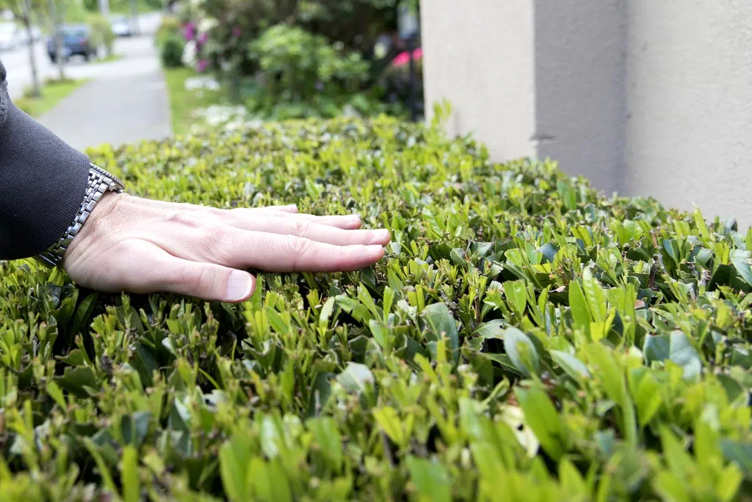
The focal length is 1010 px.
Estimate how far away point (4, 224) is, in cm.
54.9
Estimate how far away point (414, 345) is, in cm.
47.0
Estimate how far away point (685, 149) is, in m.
0.774
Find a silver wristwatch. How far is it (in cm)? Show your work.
Pixel: (83, 212)
Edge pixels: (46, 264), (109, 173)
Size in pixels = sqrt((109 - 46)^2 + (264 - 173)^2) = 111 px
True size ≈ 6.3 cm
Depth = focal length * true size / size in pixels = 1010 * 6.3 / 111 = 57.3 cm
